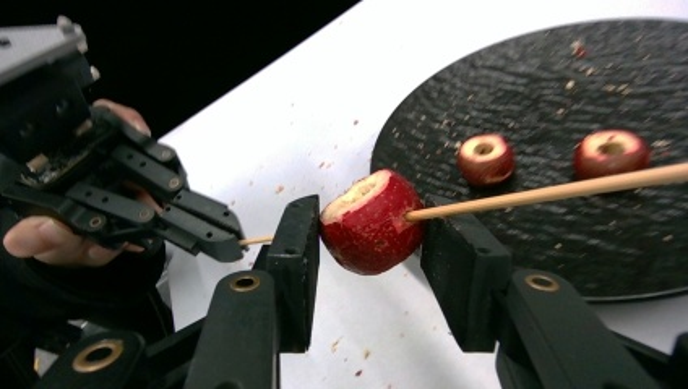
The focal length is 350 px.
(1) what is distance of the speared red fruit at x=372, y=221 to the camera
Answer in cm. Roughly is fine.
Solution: The speared red fruit at x=372, y=221 sits about 9 cm away.
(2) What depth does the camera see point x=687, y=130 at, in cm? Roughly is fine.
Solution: Looks like 17 cm.
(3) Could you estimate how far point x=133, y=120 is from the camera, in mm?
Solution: The camera is 212 mm from point x=133, y=120.
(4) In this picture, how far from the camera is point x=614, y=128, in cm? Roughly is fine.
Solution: 19 cm from the camera.
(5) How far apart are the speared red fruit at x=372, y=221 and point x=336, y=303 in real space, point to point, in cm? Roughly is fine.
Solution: 13 cm
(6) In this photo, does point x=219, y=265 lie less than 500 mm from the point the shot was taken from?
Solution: Yes.
